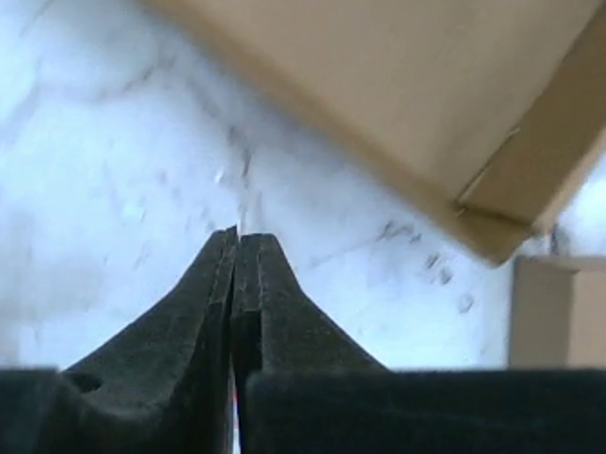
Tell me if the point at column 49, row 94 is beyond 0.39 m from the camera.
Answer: No.
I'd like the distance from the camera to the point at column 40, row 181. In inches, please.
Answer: 8.2 in.
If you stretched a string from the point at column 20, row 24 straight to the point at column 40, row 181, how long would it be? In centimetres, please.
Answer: 4.7 cm.
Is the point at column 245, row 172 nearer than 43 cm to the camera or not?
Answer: Yes.
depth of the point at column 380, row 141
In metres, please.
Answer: 0.229 m.
